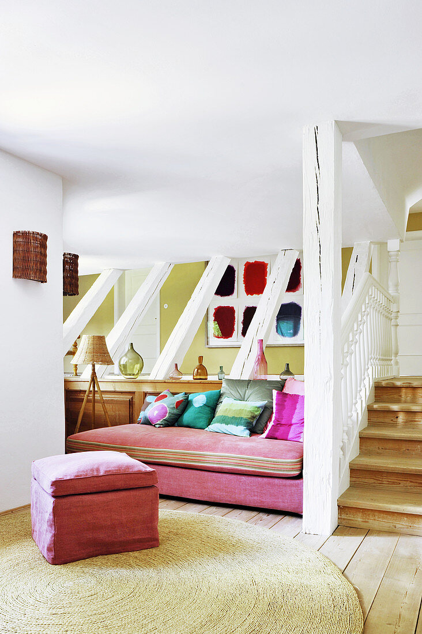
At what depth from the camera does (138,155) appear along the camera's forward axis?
364cm

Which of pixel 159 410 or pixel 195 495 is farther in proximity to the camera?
pixel 159 410

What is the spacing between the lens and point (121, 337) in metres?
6.71

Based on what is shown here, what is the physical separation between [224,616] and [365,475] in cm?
179

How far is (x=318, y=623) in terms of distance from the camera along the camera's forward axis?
2008 millimetres

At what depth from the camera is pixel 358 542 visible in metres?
2.94

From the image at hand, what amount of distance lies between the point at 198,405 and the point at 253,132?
8.22 ft

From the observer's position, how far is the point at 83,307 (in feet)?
21.6

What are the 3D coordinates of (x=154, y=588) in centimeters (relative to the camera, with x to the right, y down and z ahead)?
(-25, 119, 233)

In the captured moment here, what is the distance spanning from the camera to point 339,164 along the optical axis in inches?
129

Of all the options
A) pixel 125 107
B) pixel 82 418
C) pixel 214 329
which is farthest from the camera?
pixel 214 329

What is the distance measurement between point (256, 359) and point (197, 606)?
3.69 m

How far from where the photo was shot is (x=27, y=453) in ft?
11.9

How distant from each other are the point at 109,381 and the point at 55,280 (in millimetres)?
2444

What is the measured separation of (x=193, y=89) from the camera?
279cm

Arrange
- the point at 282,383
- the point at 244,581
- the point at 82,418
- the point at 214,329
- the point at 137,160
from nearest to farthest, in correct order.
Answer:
the point at 244,581 → the point at 137,160 → the point at 282,383 → the point at 82,418 → the point at 214,329

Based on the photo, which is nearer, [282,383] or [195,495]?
[195,495]

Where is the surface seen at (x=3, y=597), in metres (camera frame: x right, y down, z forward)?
(-0.88, 1.19, 2.26)

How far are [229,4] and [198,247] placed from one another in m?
4.10

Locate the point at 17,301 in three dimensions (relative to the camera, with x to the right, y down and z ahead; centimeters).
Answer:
(-132, -10, 360)

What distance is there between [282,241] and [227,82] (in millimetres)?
3380

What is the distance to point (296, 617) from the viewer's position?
205cm

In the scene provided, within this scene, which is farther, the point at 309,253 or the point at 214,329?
the point at 214,329
